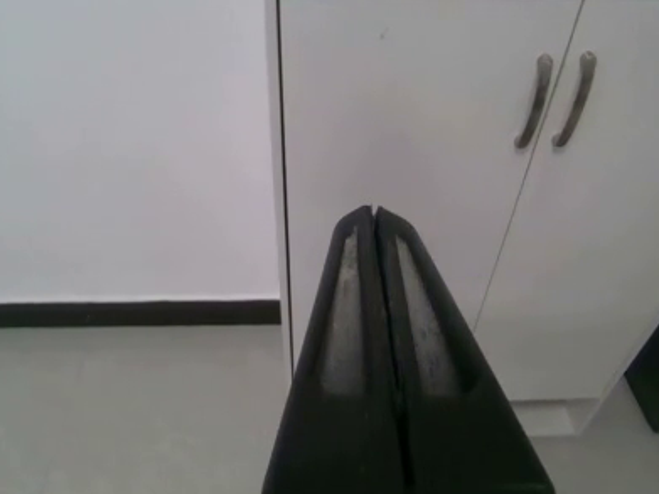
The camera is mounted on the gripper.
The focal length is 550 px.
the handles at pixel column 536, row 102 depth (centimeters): 55.1
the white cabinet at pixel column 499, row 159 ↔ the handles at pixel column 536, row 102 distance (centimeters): 7.8
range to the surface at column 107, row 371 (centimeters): 116.7
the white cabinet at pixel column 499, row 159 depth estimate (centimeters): 60.9
